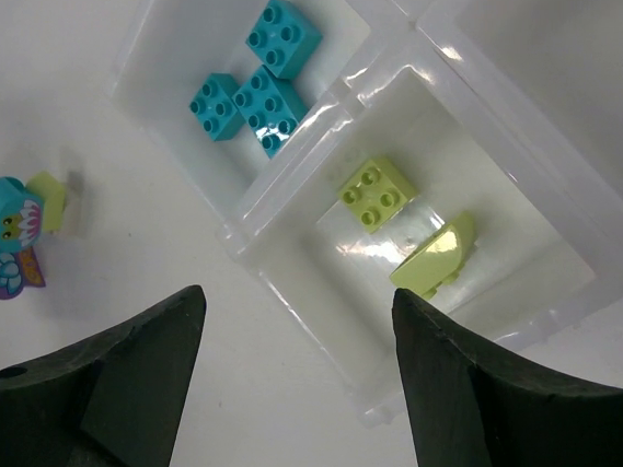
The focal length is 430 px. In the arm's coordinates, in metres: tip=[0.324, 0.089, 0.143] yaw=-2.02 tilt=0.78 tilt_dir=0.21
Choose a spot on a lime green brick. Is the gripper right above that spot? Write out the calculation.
Lime green brick: pixel (377, 190)
Going straight down, the gripper lands at: (416, 224)
Error right in the picture ~ -0.017 m
Error up in the picture ~ 0.021 m
Picture right, in the arm's axes = (cos(yaw), sin(yaw)) = (cos(-2.02), sin(-2.02)) = (-0.434, -0.901)
Picture up, in the arm's axes = (-sin(yaw), cos(yaw)) = (0.901, -0.434)
Move = error right * picture right + error up * picture up = -0.017 * (-0.434, -0.901) + 0.021 * (0.901, -0.434) = (0.026, 0.006) m
New position = tip + move = (0.324, 0.089) + (0.026, 0.006) = (0.350, 0.095) m
Distance to move = sqrt(0.026**2 + 0.006**2) = 0.027 m
Lined up (within 0.02 m)? 0.027 >= 0.02, so no
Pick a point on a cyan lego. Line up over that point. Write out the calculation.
Cyan lego: pixel (285, 38)
Going straight down, the gripper lands at: (416, 224)
Error right in the picture ~ -0.073 m
Error up in the picture ~ 0.103 m
Picture right, in the arm's axes = (cos(yaw), sin(yaw)) = (cos(-2.02), sin(-2.02)) = (-0.434, -0.901)
Picture up, in the arm's axes = (-sin(yaw), cos(yaw)) = (0.901, -0.434)
Move = error right * picture right + error up * picture up = -0.073 * (-0.434, -0.901) + 0.103 * (0.901, -0.434) = (0.124, 0.021) m
New position = tip + move = (0.324, 0.089) + (0.124, 0.021) = (0.448, 0.110) m
Distance to move = sqrt(0.124**2 + 0.021**2) = 0.126 m
Lined up before the move (within 0.02 m)? 0.126 >= 0.02, so no
